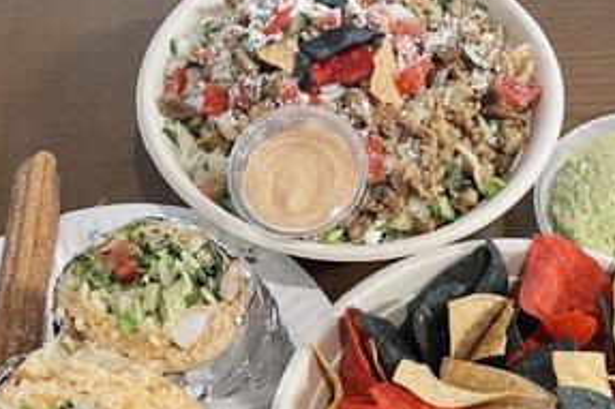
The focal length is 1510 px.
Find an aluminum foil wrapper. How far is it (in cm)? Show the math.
Pixel: (243, 354)
Endpoints: (123, 228), (275, 392)
Size in the image = sqrt((275 - 123)^2 + (392 - 228)^2) = 224 px
Actual size: about 10.1 cm
Distance from the camera = focal length * actual size / size in the image = 1510 * 10.1 / 224 = 68.1 cm
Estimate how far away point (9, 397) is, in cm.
61.2
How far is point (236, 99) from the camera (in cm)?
76.2
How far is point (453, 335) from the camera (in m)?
0.624
